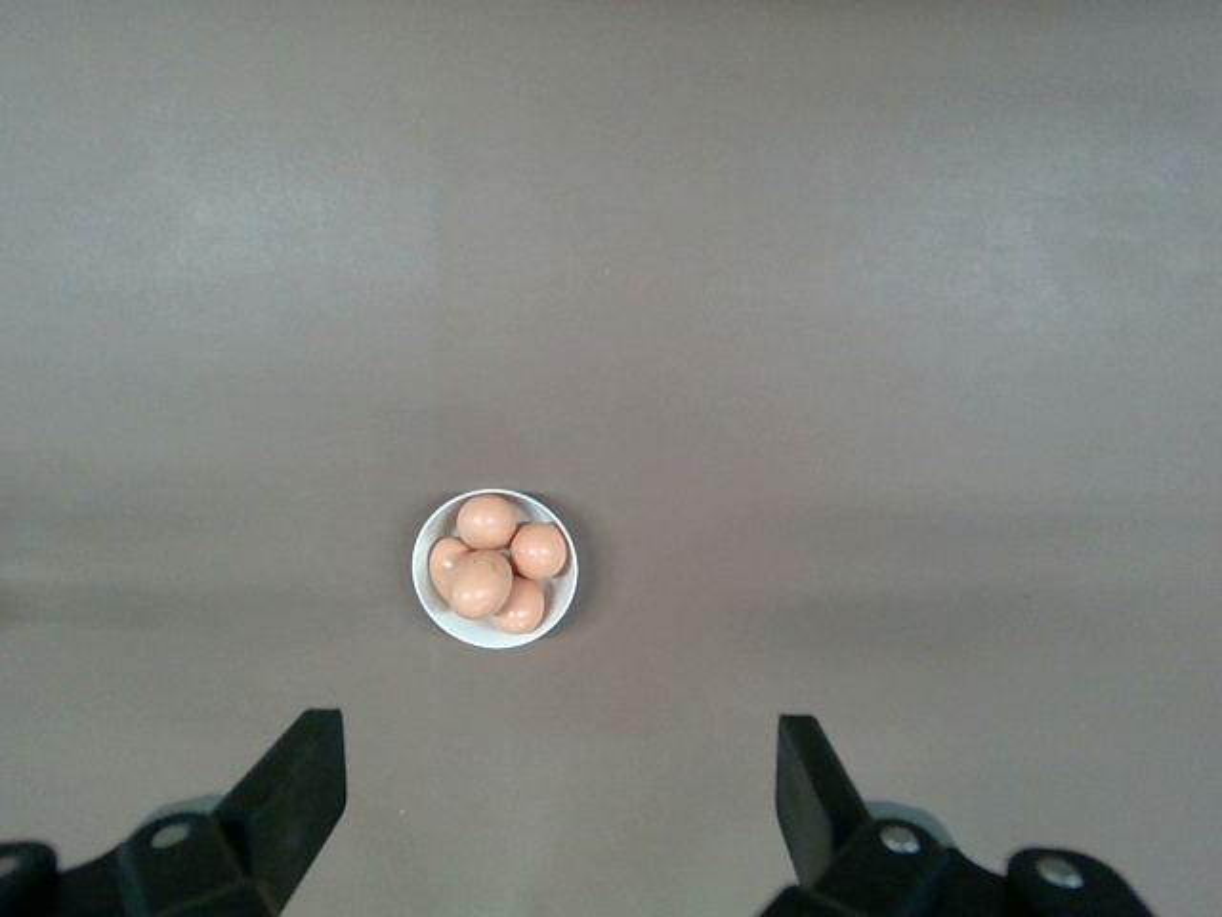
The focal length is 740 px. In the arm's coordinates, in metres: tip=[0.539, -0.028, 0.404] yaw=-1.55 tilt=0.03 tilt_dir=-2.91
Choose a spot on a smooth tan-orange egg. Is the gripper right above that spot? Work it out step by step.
Smooth tan-orange egg: at (520, 616)
Going straight down, the gripper lands at: (593, 464)
Offset right in the picture ≈ -0.053 m
Offset up in the picture ≈ -0.102 m
Picture right, in the arm's axes = (cos(yaw), sin(yaw)) = (cos(-1.55), sin(-1.55)) = (0.021, -1.000)
Picture up, in the arm's axes = (-sin(yaw), cos(yaw)) = (1.000, 0.021)
Move = offset right × picture right + offset up × picture up = -0.053 × (0.021, -1.000) + (-0.102) × (1.000, 0.021) = (-0.103, 0.051) m
Goal = tip + move = (0.539, -0.028) + (-0.103, 0.051) = (0.436, 0.023) m
Length of the move = √((-0.103)² + 0.051²) = 0.115 m
Lined up (within 0.02 m)? 0.115 ≥ 0.02, so no
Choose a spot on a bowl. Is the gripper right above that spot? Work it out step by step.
Bowl: at (485, 635)
Going straight down, the gripper lands at: (593, 464)
Offset right in the picture ≈ -0.082 m
Offset up in the picture ≈ -0.122 m
Picture right, in the arm's axes = (cos(yaw), sin(yaw)) = (cos(-1.55), sin(-1.55)) = (0.021, -1.000)
Picture up, in the arm's axes = (-sin(yaw), cos(yaw)) = (1.000, 0.021)
Move = offset right × picture right + offset up × picture up = -0.082 × (0.021, -1.000) + (-0.122) × (1.000, 0.021) = (-0.124, 0.079) m
Goal = tip + move = (0.539, -0.028) + (-0.124, 0.079) = (0.415, 0.051) m
Length of the move = √((-0.124)² + 0.079²) = 0.147 m
Lined up (within 0.02 m)? 0.147 ≥ 0.02, so no
